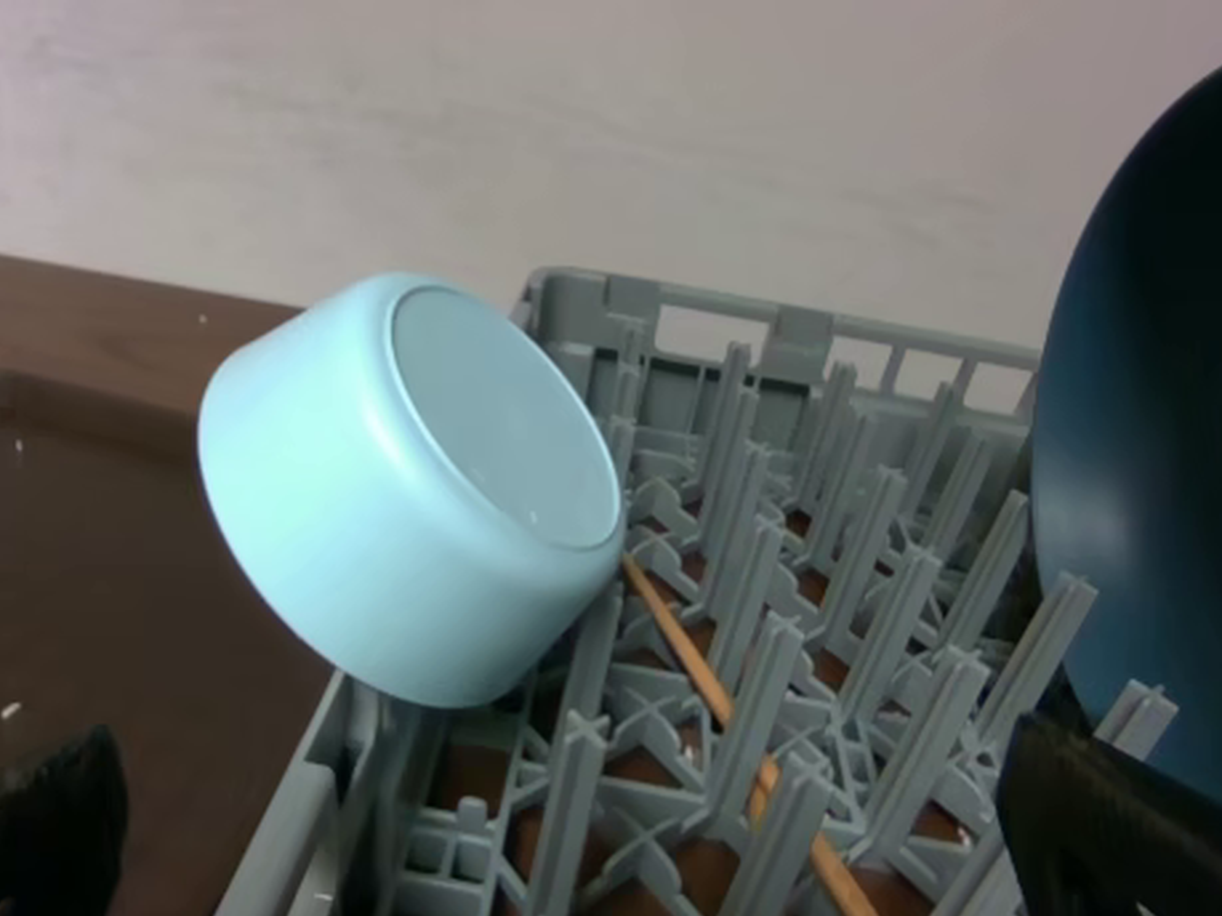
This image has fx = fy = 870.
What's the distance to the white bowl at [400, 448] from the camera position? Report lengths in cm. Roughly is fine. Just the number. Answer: 18
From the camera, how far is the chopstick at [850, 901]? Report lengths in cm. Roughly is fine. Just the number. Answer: 24
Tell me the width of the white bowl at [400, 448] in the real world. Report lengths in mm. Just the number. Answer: 101
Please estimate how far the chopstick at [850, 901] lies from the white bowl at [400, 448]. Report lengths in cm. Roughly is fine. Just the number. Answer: 18
